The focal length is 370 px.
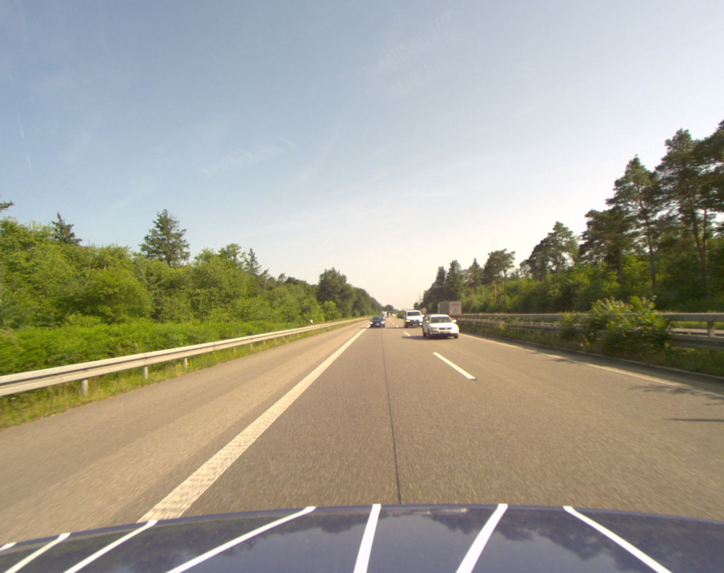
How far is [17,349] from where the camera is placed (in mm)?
7795

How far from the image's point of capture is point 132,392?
8666 mm

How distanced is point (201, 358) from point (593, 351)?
13.4 meters

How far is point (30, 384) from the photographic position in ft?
21.3

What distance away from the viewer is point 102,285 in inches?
1236

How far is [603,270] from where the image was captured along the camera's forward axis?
6562 cm

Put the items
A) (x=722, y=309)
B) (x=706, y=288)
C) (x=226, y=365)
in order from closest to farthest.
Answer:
(x=226, y=365)
(x=722, y=309)
(x=706, y=288)

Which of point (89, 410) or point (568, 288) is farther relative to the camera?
point (568, 288)

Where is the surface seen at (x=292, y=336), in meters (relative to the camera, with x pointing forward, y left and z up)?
(25.44, 4.69, -3.47)

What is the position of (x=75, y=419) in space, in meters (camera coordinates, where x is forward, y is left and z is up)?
(6.70, 5.10, -2.40)

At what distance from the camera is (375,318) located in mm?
46527

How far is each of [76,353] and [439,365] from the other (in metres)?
9.43

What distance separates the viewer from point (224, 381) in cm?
1015

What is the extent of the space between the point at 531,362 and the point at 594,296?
54.7 metres

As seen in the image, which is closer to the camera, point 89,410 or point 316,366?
point 89,410

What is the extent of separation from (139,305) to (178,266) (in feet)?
164

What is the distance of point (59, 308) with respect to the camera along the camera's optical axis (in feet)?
109

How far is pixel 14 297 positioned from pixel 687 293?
61541 mm

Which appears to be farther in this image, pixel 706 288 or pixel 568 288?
pixel 568 288

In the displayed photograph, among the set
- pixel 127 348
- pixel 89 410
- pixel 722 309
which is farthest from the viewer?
pixel 722 309

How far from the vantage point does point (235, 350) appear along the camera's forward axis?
1535 cm

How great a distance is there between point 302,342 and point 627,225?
150 ft

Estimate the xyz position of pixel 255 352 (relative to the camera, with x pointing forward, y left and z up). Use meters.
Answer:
(17.10, 4.83, -3.08)
